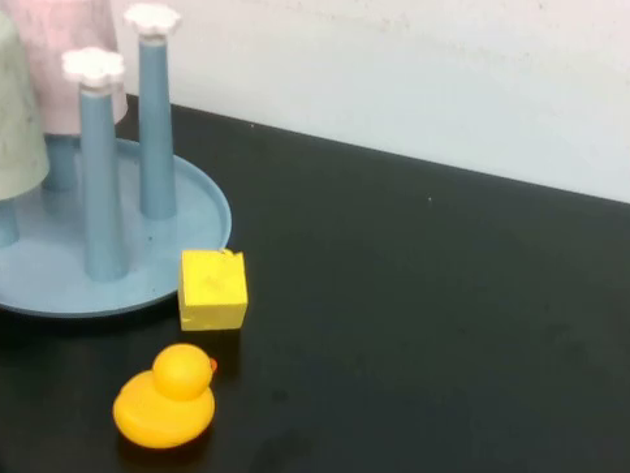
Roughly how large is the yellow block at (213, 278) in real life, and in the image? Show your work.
Actual span ≈ 4.1 cm
Edges: (213, 250), (213, 331)
Apparent span = 331 − 250 = 81 px
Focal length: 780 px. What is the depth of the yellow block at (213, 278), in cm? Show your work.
Distance from the camera = focal length × actual span ÷ apparent span = 780 × 4.1 ÷ 81 = 39.5 cm
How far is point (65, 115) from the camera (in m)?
0.409
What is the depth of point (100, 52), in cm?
36.1
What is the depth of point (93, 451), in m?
0.337
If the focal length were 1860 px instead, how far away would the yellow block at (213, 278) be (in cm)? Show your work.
Distance from the camera = focal length × actual span ÷ apparent span = 1860 × 4.1 ÷ 81 = 94.1 cm
